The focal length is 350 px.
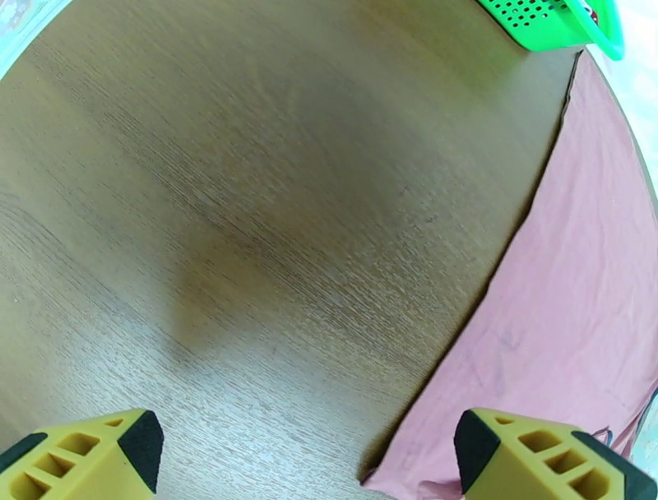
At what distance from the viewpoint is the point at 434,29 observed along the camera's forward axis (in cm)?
18.9

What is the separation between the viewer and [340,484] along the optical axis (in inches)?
7.06

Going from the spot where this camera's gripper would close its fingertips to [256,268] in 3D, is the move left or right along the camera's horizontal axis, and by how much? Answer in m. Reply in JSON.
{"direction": "left", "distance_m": 0.030}

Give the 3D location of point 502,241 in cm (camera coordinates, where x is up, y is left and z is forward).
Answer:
(1.2, -12.6, 20.5)

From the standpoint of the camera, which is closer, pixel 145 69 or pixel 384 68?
pixel 145 69

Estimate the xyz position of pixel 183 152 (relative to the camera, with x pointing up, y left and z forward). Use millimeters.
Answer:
(51, 63, 152)

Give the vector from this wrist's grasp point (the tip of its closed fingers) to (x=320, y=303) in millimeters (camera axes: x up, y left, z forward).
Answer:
(26, -1, 82)

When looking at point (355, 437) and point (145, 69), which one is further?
point (355, 437)

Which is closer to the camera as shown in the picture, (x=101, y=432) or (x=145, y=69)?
(x=101, y=432)

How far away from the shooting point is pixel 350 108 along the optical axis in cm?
17.4

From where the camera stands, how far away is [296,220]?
0.551 feet

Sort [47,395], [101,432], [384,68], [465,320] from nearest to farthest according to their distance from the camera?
[101,432] → [47,395] → [384,68] → [465,320]

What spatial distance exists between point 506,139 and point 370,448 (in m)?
0.225

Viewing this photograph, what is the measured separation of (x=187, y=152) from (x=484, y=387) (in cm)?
23.2

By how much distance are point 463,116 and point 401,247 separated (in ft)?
0.329

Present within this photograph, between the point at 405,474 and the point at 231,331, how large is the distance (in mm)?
152

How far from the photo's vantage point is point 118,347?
5.72 inches

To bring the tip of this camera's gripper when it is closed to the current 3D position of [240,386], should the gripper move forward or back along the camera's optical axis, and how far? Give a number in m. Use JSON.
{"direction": "forward", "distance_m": 0.072}

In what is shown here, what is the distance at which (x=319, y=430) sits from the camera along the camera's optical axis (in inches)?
6.86

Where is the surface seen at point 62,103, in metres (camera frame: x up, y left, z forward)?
(0.084, 0.136, 0.131)

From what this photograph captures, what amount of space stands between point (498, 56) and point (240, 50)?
199mm

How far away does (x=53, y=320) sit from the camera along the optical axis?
13.5 cm

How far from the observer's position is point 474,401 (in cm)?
20.4

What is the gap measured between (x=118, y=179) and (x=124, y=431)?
119mm

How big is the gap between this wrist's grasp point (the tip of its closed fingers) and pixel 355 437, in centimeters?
10.8

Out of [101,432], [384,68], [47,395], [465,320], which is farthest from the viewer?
[465,320]

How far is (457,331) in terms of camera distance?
7.79 inches
